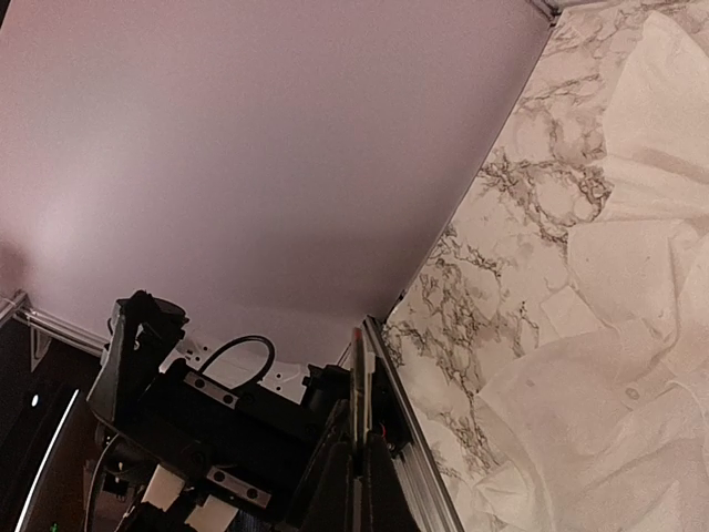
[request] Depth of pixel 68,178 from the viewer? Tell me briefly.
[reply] 0.556 meters from the camera.
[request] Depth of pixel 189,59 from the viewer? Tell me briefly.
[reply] 0.522 meters from the camera.
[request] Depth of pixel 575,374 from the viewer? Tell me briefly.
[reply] 0.196 meters from the camera.
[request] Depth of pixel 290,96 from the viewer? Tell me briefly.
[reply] 0.580 meters from the camera.
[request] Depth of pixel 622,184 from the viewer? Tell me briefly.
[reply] 0.315 meters from the camera.
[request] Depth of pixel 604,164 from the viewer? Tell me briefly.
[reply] 0.360 meters from the camera.
